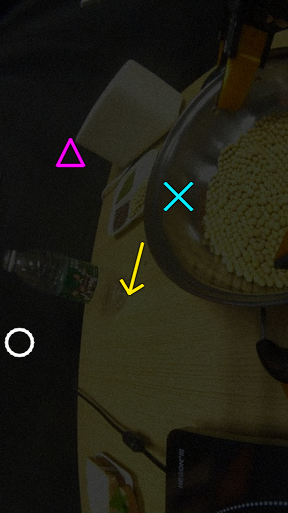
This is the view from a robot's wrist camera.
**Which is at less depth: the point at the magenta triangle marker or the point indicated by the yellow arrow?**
point indicated by the yellow arrow

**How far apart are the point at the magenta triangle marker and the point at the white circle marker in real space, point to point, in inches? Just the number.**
21.1

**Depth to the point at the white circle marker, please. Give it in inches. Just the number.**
18.7

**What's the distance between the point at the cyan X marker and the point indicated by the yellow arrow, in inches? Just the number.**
7.5

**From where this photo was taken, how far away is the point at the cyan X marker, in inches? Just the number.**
10.5

